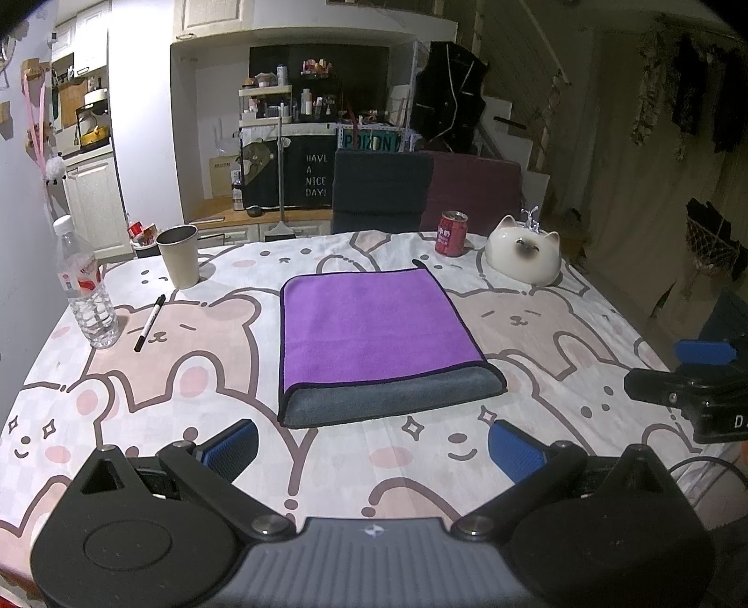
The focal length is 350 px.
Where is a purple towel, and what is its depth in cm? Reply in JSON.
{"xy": [372, 336], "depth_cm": 51.9}
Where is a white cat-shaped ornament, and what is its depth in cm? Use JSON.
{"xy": [526, 254], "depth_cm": 65.7}
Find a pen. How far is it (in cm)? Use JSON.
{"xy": [162, 298], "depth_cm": 54.9}
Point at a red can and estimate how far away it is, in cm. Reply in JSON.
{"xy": [453, 224], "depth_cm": 69.6}
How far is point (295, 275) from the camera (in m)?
0.636
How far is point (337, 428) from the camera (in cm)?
39.8
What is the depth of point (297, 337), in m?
0.502
